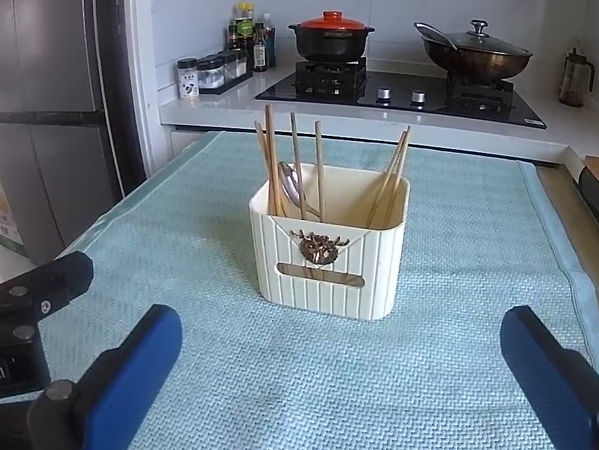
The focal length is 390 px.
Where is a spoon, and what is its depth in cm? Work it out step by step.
Position in the image: (290, 183)
Edges: (279, 161), (307, 212)
Span in the image = √((307 - 279)² + (212 - 161)²) = 58 px
Real span ≈ 7.1 cm
Depth = focal length × real span / span in the image = 390 × 7.1 / 58 = 47.7 cm
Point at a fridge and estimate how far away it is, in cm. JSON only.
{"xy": [40, 66], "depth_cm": 91.7}
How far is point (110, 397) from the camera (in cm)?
6.8
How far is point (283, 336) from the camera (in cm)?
40.3
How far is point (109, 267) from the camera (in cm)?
47.9
